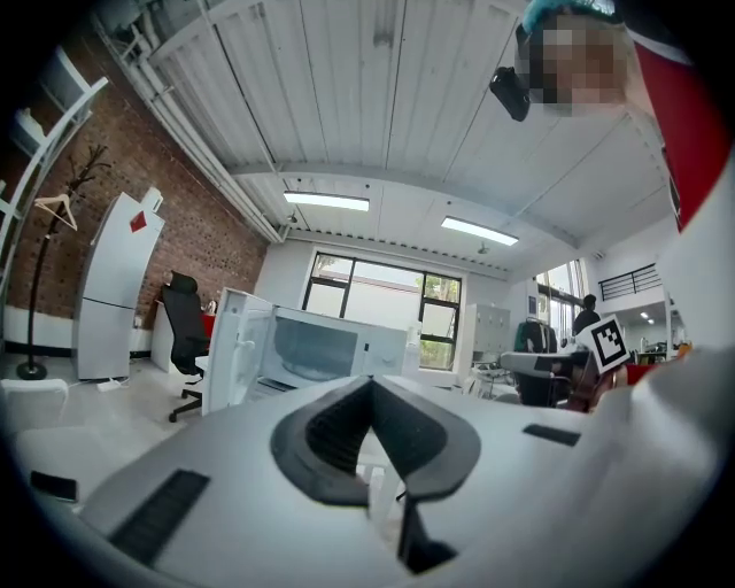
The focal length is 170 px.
**Question:** distance from pixel (232, 284) to pixel (378, 267)?
(A) 1.43 m
(B) 0.69 m
(C) 2.94 m
**Answer:** (C) 2.94 m

**Question:** how far away is pixel (430, 182) from pixel (293, 260)
(A) 2.97 m
(B) 9.36 m
(C) 4.35 m
(D) 6.38 m
**Answer:** (A) 2.97 m

**Question:** In this picture, how far from the camera is pixel (467, 284)?
(A) 2.52 m
(B) 3.61 m
**Answer:** (B) 3.61 m

**Question:** How far does pixel (250, 285) lie from the point of view of this shot?
(A) 3.17 m
(B) 5.80 m
**Answer:** (A) 3.17 m

**Question:** Distance of pixel (450, 349) relative to pixel (250, 285)?
(A) 6.83 m
(B) 2.99 m
(C) 1.98 m
(D) 4.52 m
**Answer:** (D) 4.52 m

**Question:** i need the depth for pixel (450, 349)
(A) 1.85 m
(B) 3.58 m
(C) 0.95 m
**Answer:** (B) 3.58 m

**Question:** Looking at this photo, what's the depth of pixel (232, 284)?
(A) 1.38 m
(B) 2.65 m
(C) 0.38 m
(D) 0.72 m
**Answer:** (B) 2.65 m

**Question:** how about pixel (430, 182), is it farther than 1.3 m from the camera
(A) No
(B) Yes
**Answer:** (B) Yes

